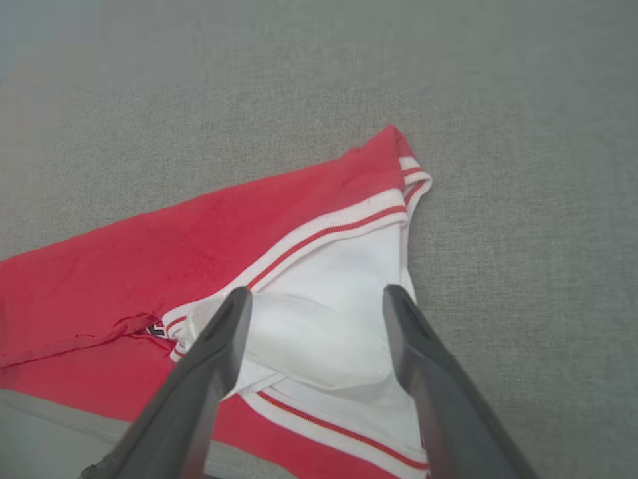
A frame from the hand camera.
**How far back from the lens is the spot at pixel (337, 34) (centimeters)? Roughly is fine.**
I'd estimate 22 cm.

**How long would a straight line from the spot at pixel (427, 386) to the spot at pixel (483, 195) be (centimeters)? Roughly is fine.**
12 cm or so.

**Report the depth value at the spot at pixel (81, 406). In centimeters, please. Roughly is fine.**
The depth is 24 cm.

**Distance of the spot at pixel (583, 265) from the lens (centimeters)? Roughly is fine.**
Estimated at 14 cm.

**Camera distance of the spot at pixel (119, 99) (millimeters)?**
302 mm.

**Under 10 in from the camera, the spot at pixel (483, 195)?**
yep

